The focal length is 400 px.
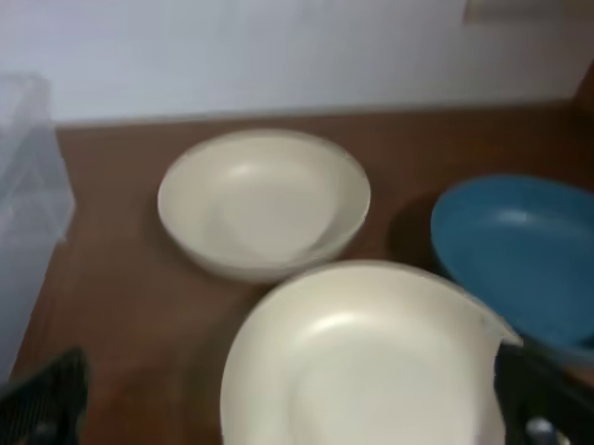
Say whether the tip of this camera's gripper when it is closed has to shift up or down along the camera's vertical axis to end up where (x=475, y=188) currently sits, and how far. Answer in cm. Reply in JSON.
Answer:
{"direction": "up", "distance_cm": 6.9}

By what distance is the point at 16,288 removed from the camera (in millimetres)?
307

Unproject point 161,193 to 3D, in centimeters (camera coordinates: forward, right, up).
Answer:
(38.0, -13.0, 2.8)

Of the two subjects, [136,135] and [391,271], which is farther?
[136,135]

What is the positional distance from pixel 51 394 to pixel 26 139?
31.7 cm

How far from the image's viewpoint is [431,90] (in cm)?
61.3

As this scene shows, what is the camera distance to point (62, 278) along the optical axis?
36.0 centimetres

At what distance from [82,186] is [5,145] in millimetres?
185

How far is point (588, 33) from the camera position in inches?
23.08

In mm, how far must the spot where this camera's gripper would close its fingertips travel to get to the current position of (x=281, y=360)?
210

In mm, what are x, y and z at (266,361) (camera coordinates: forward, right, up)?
(285, -22, -99)

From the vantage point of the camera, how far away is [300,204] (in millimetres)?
449

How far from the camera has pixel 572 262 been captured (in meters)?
0.392

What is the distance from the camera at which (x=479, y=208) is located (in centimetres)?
41.7

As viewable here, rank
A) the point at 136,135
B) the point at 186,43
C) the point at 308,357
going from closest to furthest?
the point at 308,357
the point at 186,43
the point at 136,135

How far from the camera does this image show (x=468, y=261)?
1.282 ft

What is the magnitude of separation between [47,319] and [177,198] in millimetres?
157

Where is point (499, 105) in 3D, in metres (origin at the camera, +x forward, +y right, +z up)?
(0.646, 0.321, 0.186)

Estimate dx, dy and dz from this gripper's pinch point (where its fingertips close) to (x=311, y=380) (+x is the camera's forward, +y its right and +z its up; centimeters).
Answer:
(20.2, 1.4, -8.2)

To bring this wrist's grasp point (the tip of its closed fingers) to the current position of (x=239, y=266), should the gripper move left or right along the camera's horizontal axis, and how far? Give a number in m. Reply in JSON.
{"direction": "left", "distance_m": 0.043}

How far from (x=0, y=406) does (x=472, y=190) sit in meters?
0.412

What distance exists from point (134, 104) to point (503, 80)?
55.2cm

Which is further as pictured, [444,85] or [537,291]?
[444,85]

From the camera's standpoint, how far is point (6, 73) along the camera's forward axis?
51.4cm

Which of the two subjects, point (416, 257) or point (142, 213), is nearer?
point (416, 257)

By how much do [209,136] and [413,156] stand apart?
0.912ft

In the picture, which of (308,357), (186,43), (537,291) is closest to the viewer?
(308,357)
